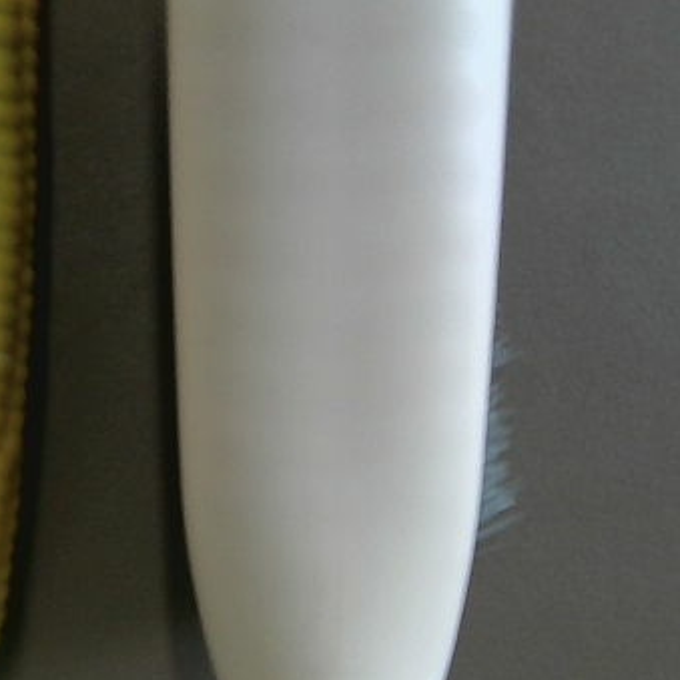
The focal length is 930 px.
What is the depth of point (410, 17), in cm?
8.8
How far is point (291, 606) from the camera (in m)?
0.100
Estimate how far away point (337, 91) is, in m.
0.089
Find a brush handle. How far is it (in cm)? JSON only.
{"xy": [337, 91], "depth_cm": 8.9}
